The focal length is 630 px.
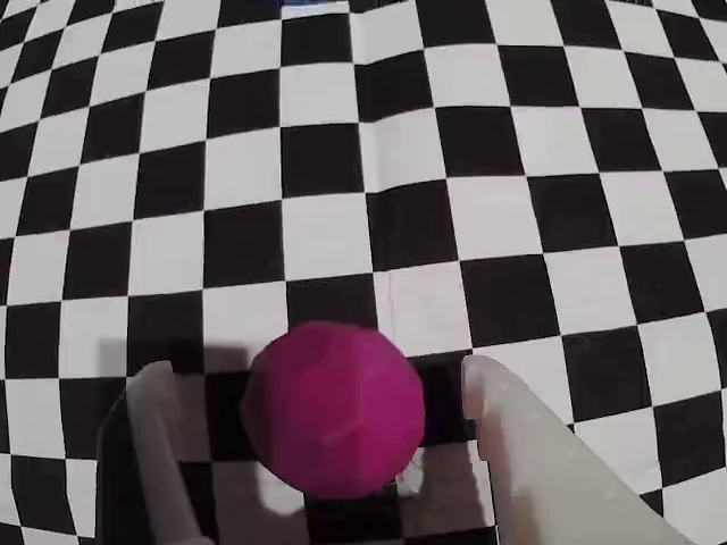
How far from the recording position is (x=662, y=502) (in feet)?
0.406

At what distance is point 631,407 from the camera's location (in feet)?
0.429

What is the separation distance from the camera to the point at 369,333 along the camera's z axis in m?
0.112

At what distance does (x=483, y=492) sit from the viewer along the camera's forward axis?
0.125 meters

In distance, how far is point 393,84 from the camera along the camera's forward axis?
0.157 metres

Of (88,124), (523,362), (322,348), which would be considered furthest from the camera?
(88,124)

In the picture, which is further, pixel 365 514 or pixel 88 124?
pixel 88 124

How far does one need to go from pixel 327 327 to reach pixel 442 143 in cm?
6.1

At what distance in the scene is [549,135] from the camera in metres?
0.153

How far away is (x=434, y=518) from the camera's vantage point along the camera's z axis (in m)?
0.123

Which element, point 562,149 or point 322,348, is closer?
point 322,348

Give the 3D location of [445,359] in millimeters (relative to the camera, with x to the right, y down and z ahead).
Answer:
(8, 19, 134)

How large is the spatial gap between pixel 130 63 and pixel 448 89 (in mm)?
96

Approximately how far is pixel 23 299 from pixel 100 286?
0.086ft

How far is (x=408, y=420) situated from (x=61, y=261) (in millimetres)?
101

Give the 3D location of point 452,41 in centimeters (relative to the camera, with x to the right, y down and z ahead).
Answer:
(1.2, -6.2, 16.0)

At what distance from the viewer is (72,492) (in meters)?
0.120
